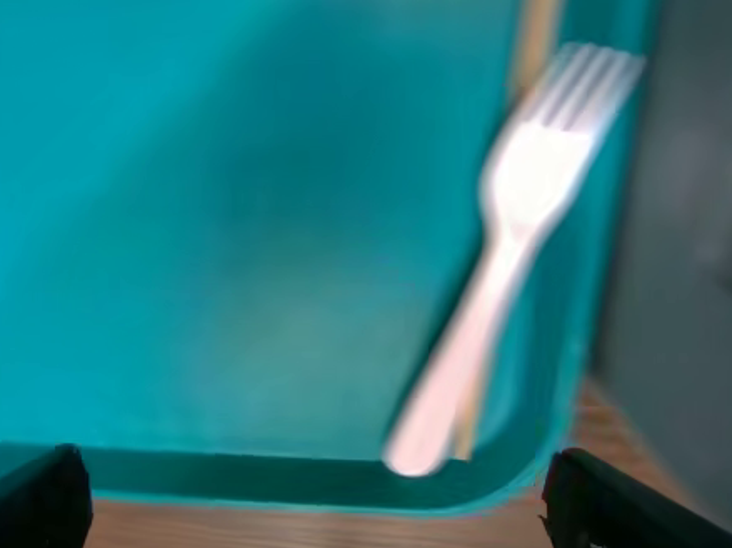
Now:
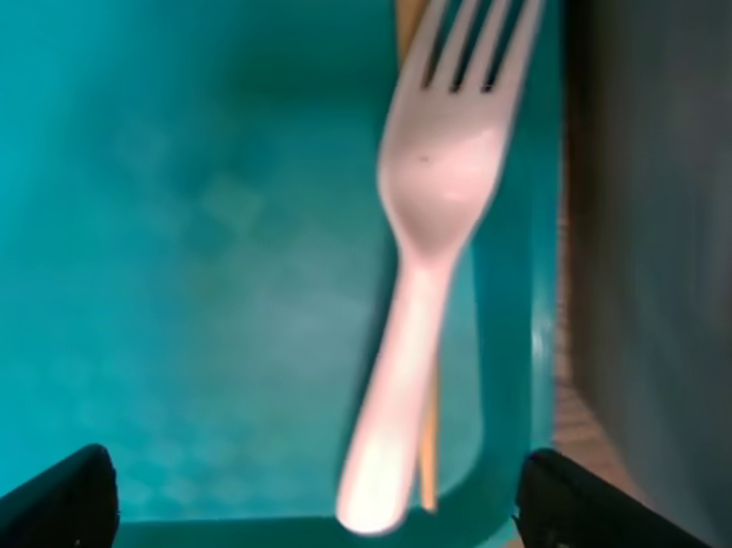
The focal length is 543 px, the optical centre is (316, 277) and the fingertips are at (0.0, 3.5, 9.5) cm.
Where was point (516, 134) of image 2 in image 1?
[590, 163]
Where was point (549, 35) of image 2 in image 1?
[623, 119]
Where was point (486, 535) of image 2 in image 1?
[506, 481]
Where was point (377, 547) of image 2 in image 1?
[411, 488]
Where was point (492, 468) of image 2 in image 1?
[518, 428]
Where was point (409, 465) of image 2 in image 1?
[454, 423]
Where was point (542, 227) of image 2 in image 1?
[587, 259]
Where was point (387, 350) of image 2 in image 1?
[458, 320]
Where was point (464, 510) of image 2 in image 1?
[491, 461]
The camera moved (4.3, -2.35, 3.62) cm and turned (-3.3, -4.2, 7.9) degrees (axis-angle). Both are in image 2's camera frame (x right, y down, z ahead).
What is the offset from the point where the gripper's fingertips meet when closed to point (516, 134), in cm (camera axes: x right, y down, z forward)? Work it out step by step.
In image 1: (590, 163)
Lens distortion: small
Without the rotation = (590, 163) rotated by (3.3, 4.2, -7.9) degrees = (625, 83)
Shift in x = 625 - 516 = 109 px
Pixels from centre = 625 - 316 = 309 px
Depth = (focal length · move right - pixels from centre · move ahead) / shift = (543 · 4.3 - 309 · 3.62) / 109 = (2334.9 - 1118.58) / 109 = 1216.32 / 109 = 11.2 cm
Right of the camera = (x - centre x) · depth / focal length = (516 - 316) · 11.2 / 543 = 4.1 cm
Down from the camera = (y - centre y) · depth / focal length = (134 - 277) · 11.2 / 543 = -2.9 cm
Offset = (right, down, depth) - fingertips = (4.1, -2.9, 11.2) - (0.0, 3.5, 9.5) = (4.1, -6.4, 1.7) cm
Between the fingers? no
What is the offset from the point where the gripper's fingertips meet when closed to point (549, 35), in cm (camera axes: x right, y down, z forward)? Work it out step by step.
In image 1: (623, 119)
Lens distortion: small
Without the rotation = (623, 119) rotated by (3.3, 4.2, -7.9) degrees = (656, 30)
Shift in x = 656 - 549 = 107 px
Pixels from centre = 656 - 316 = 340 px
Depth = (focal length · move right - pixels from centre · move ahead) / shift = (543 · 4.3 - 340 · 3.62) / 107 = (2334.9 - 1230.8) / 107 = 1104.1 / 107 = 10.3 cm
Right of the camera = (x - centre x) · depth / focal length = (549 - 316) · 10.3 / 543 = 4.4 cm
Down from the camera = (y - centre y) · depth / focal length = (35 - 277) · 10.3 / 543 = -4.6 cm
Offset = (right, down, depth) - fingertips = (4.4, -4.6, 10.3) - (0.0, 3.5, 9.5) = (4.4, -8.1, 0.8) cm
Between the fingers? no
